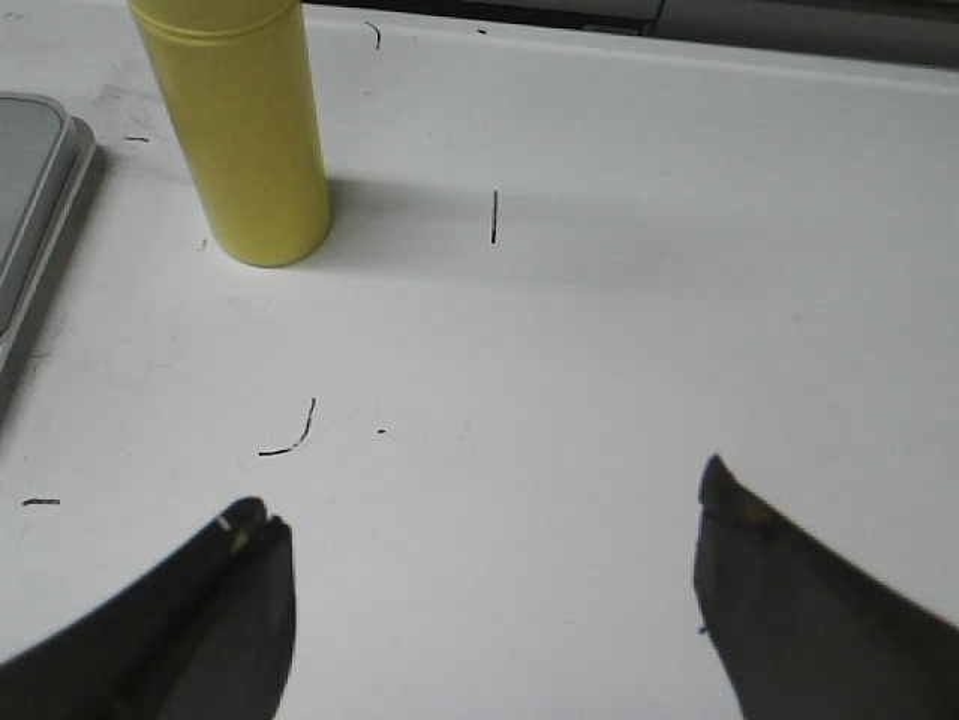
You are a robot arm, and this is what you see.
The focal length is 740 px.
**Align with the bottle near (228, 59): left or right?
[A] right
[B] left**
[B] left

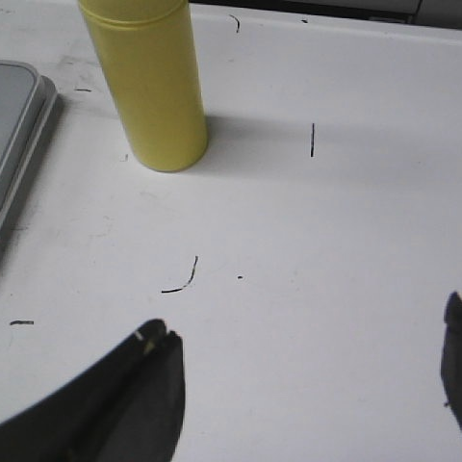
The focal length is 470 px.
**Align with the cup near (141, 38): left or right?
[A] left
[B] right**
[A] left

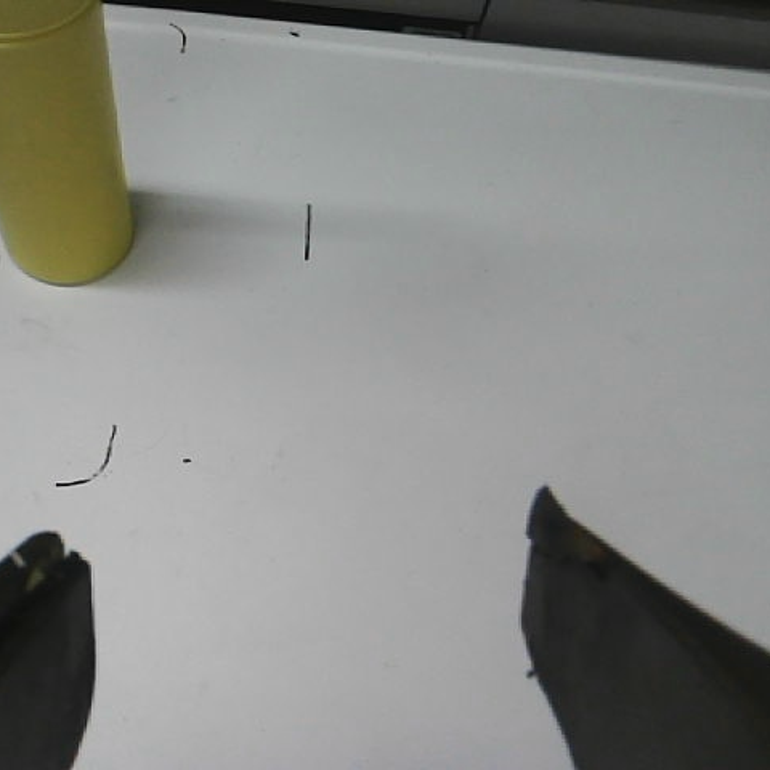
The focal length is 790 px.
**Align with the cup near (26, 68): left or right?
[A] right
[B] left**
[B] left

